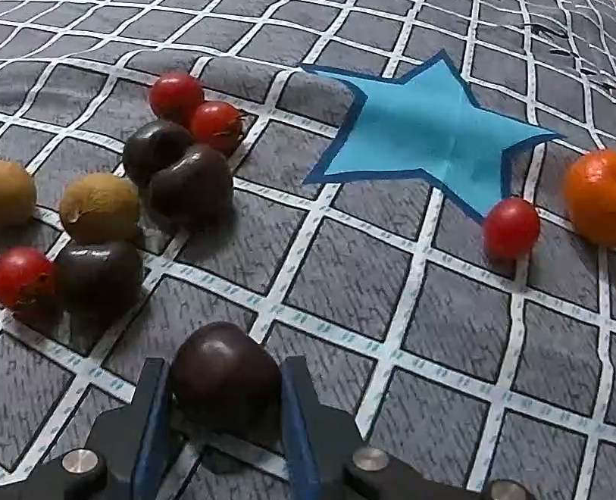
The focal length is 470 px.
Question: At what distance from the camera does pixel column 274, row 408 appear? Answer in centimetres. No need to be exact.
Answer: 12 cm

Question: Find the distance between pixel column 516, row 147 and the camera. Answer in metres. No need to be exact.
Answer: 0.19 m

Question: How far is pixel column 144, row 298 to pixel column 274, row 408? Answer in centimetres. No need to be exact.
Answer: 5 cm

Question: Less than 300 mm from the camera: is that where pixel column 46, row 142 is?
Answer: yes

